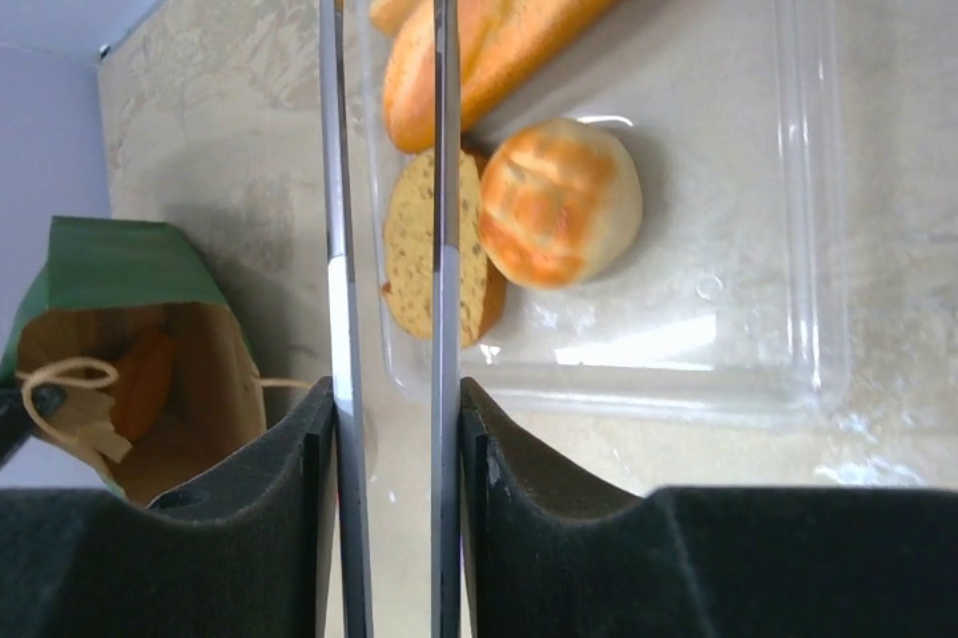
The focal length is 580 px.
Suppose a check flags an error unless the bun located at (560, 189) sits left of the gripper from the camera's view. Would the check pass? Answer in JSON.
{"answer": "no"}
In image coordinates where x increases rightward, what sign, positive or negative, does the horizontal displacement from the bun located at (560, 189) to the brown slice located at (407, 231) have? Answer in JSON.
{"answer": "negative"}
